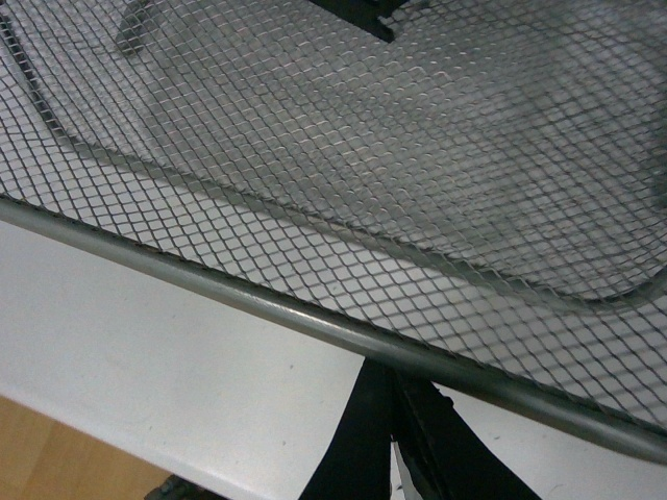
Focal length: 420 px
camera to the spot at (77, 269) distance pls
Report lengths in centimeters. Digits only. 20.7
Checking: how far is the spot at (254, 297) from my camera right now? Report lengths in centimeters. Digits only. 8.3
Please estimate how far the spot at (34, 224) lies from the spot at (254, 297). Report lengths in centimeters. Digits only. 5.5
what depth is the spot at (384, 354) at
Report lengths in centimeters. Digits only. 8.2
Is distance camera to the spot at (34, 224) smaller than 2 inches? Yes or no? No
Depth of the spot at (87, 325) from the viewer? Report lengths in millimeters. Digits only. 202
